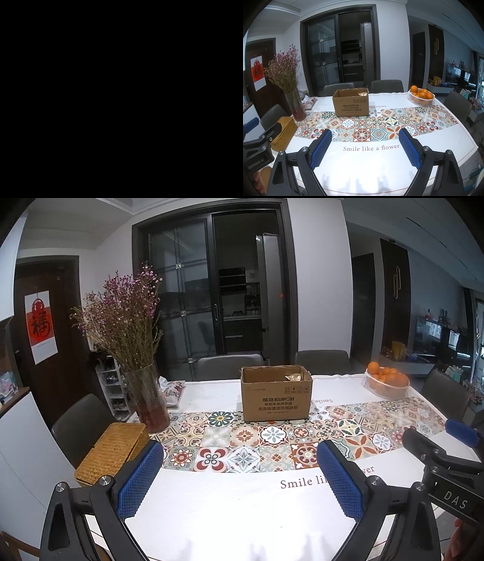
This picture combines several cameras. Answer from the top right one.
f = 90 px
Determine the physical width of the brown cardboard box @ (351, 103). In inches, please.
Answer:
About 9.2 in across.
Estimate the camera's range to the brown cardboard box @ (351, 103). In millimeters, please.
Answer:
Its depth is about 584 mm.
